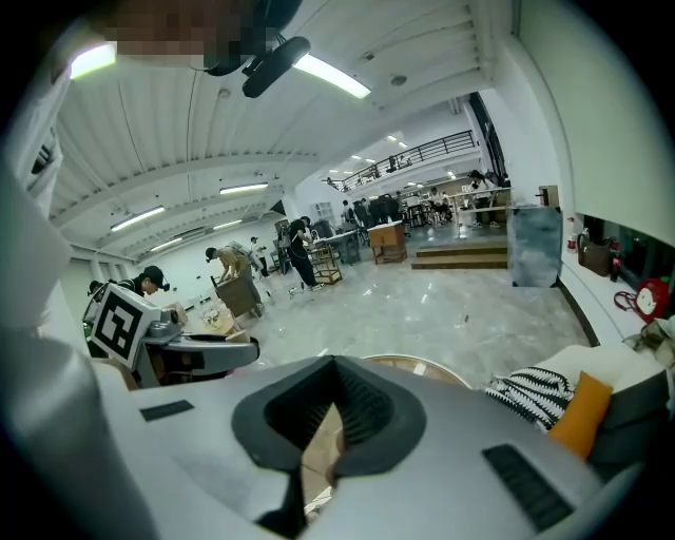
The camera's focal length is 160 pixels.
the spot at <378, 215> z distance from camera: 144.3 in
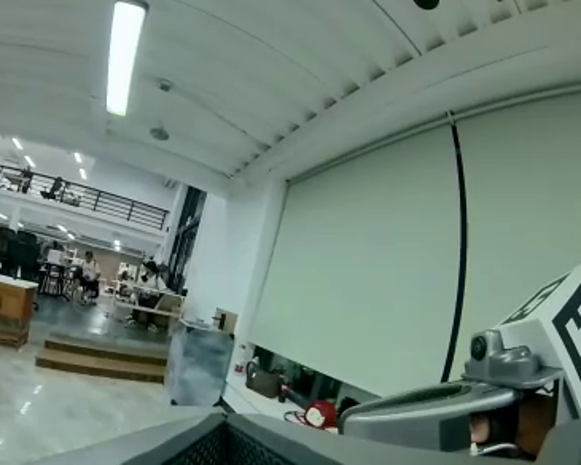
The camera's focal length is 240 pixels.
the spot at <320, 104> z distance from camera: 82.5 in
